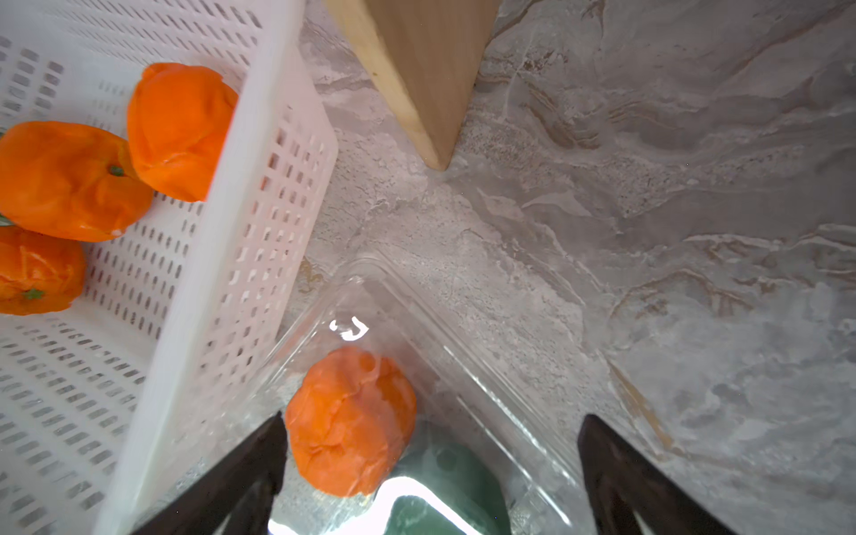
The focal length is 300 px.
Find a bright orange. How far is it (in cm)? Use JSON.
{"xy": [183, 101], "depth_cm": 17.0}
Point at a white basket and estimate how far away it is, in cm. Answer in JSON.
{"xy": [174, 318], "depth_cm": 10.9}
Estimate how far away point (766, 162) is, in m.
0.158
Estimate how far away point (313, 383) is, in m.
0.149
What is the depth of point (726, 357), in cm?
15.5
